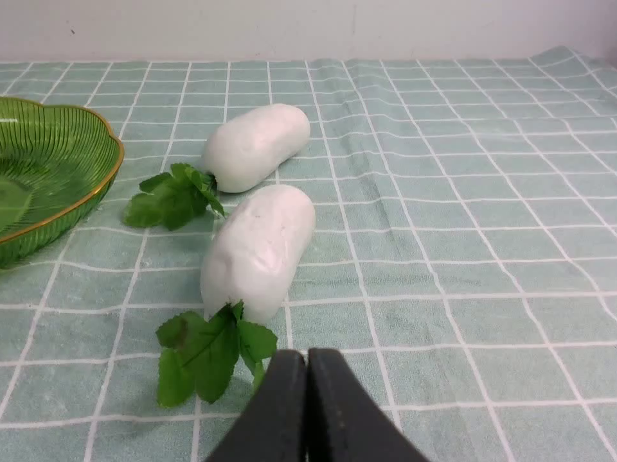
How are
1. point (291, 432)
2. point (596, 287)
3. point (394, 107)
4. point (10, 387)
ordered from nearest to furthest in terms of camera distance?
point (291, 432) < point (10, 387) < point (596, 287) < point (394, 107)

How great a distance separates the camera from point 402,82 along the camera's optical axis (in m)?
0.682

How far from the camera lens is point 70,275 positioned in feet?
1.197

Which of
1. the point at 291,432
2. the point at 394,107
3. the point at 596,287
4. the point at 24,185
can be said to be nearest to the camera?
the point at 291,432

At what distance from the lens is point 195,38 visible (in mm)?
724

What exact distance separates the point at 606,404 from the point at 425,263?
0.135m

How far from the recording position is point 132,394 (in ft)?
0.952

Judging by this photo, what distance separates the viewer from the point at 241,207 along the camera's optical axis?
34.0cm

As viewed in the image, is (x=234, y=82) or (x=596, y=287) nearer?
(x=596, y=287)

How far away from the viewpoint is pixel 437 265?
39.0 centimetres

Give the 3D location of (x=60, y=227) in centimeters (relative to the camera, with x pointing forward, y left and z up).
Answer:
(37.6, 16.2, 0.2)

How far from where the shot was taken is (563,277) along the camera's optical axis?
385 millimetres

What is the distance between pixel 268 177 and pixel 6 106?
0.238 m

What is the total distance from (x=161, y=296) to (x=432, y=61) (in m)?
0.526

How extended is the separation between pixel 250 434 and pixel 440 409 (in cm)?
23.0

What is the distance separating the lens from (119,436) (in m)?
0.270

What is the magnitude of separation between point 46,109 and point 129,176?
101mm

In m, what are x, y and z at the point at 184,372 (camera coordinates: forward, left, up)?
(0.284, 0.061, -0.070)

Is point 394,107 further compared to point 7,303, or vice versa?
point 394,107

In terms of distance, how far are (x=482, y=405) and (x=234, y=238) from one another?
0.153m

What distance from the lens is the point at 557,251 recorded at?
0.409 metres

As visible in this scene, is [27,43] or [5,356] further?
[27,43]

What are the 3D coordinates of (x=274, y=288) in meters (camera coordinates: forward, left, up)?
(0.304, 0.018, -0.030)
